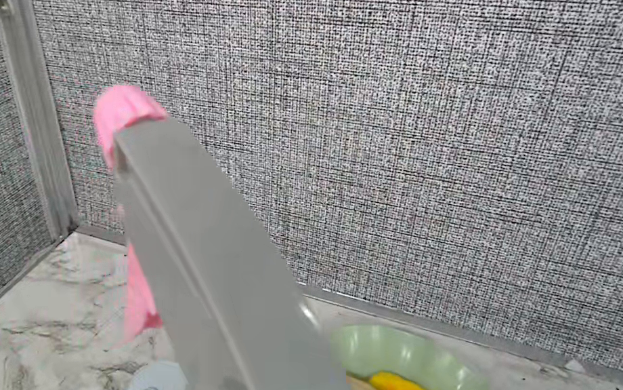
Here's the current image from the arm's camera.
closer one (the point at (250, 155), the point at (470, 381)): the point at (470, 381)
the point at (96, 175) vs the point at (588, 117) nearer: the point at (588, 117)
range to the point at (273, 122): 0.60m
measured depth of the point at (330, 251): 0.67m
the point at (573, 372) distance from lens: 0.62m
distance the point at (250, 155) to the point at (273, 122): 0.06m
